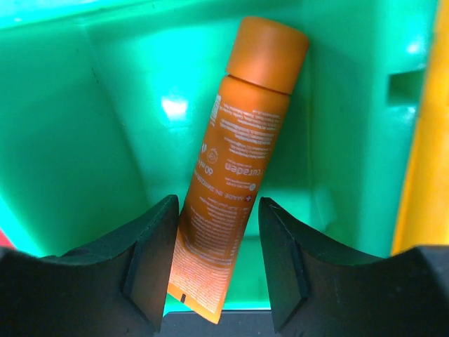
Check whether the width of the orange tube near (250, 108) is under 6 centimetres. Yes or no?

yes

